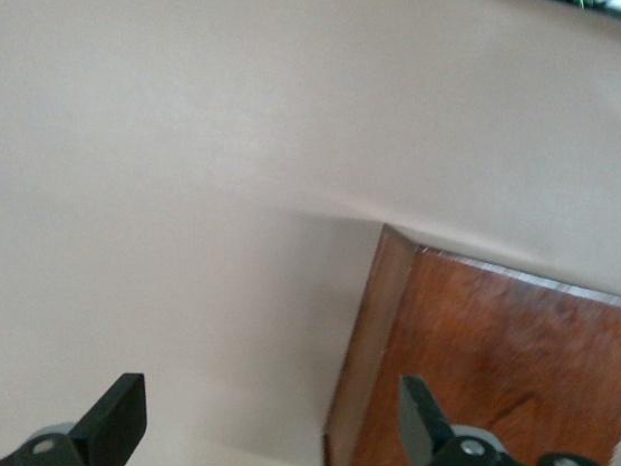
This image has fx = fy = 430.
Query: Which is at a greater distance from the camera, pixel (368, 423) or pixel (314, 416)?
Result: pixel (314, 416)
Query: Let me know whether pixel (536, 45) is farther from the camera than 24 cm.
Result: yes
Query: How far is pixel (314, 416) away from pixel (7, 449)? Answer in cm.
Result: approx. 50.8 cm
